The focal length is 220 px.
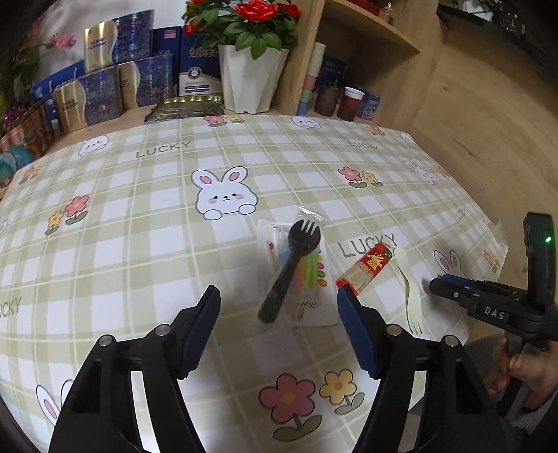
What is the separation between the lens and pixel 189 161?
0.274m

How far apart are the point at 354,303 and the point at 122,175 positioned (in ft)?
1.020

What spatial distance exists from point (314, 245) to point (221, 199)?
11.7cm

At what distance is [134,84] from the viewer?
41.1 centimetres

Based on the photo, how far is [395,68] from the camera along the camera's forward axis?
1.708ft

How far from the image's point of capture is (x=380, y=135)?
1.747 ft

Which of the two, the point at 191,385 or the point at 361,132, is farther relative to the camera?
the point at 361,132

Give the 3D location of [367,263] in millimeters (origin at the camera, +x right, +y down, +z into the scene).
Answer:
(95, 34, 211)

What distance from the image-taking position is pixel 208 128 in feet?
1.151

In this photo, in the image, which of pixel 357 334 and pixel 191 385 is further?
pixel 191 385

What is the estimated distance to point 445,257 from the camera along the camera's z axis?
24.8cm

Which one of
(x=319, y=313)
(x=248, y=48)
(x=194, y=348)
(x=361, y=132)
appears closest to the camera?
(x=194, y=348)

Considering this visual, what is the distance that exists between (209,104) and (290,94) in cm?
23.4

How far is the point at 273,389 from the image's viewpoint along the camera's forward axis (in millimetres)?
124

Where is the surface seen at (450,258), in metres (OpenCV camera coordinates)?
(0.266, 0.041, 0.249)

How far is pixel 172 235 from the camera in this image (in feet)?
0.631

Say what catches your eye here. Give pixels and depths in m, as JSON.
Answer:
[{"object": "white flowerpot", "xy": [249, 80], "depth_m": 0.410}]

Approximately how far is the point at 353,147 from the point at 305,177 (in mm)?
192
